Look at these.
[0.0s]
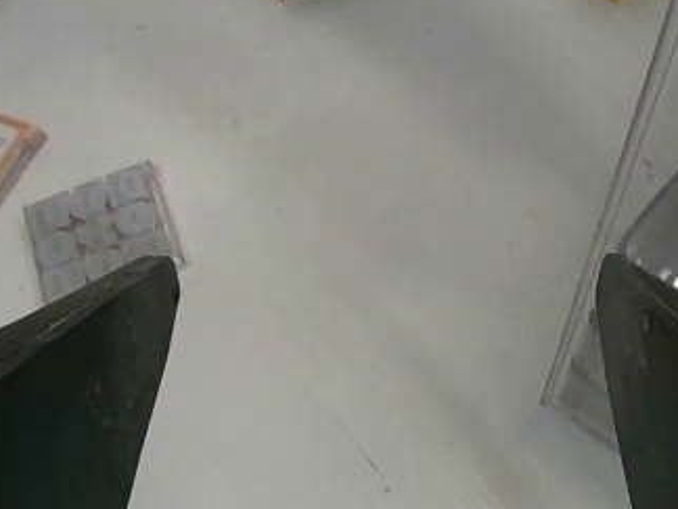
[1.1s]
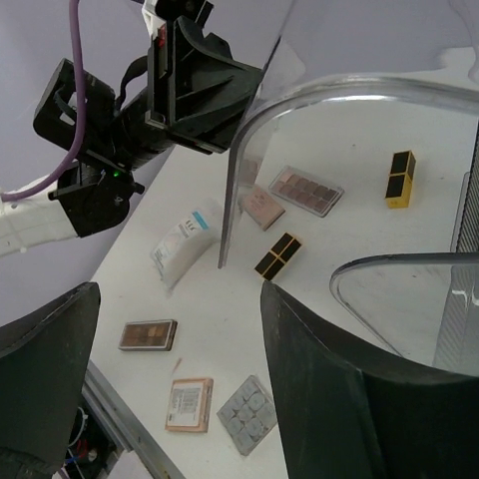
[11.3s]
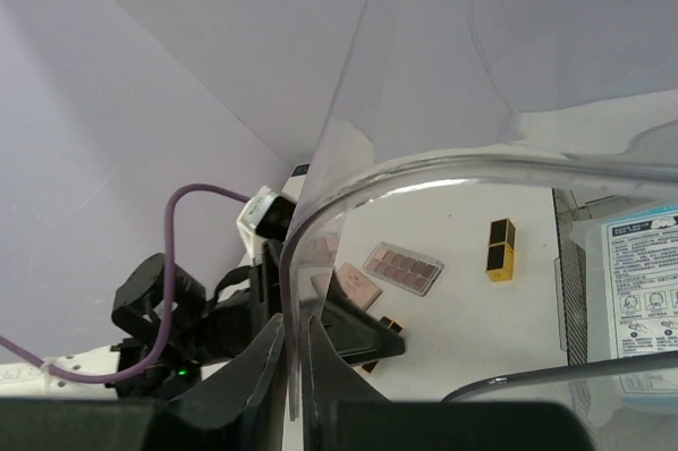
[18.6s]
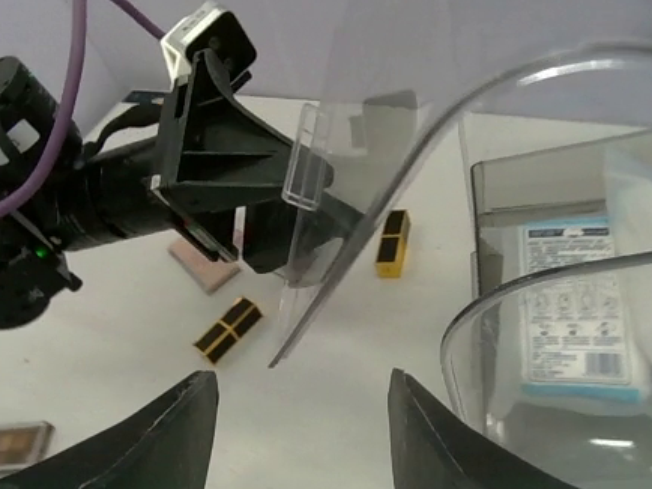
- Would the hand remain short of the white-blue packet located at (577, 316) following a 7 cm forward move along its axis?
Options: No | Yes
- Yes
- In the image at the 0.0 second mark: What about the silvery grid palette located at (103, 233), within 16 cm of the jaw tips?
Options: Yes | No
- No
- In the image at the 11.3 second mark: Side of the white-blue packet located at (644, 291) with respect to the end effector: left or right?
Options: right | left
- right
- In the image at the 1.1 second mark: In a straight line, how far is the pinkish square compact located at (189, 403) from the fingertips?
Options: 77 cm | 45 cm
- 45 cm
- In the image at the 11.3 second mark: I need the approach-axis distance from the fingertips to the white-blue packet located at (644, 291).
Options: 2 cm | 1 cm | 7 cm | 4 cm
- 7 cm
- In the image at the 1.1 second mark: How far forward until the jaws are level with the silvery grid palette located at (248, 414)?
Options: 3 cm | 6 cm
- 6 cm
